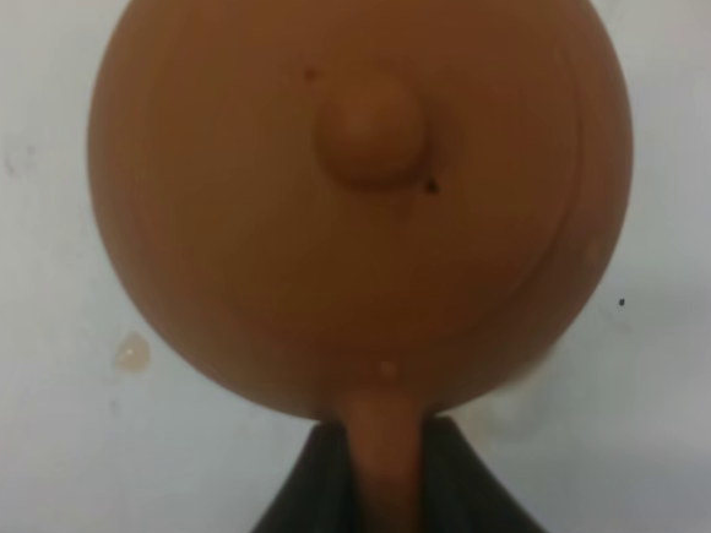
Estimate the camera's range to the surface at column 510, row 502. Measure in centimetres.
Along the camera's viewing axis, the surface at column 510, row 502 is 8.7 centimetres out.
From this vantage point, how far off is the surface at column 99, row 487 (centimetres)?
The distance between the lens and the surface at column 99, row 487 is 23.6 centimetres.
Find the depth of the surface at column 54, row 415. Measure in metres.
From where the picture was taken, the surface at column 54, row 415 is about 0.235 metres away.
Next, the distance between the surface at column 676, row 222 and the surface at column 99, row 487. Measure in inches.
The actual distance between the surface at column 676, row 222 and the surface at column 99, row 487 is close to 8.6 inches.
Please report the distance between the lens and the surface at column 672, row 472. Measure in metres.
Along the camera's viewing axis, the surface at column 672, row 472 is 0.264 metres out.
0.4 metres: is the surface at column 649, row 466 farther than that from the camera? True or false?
False
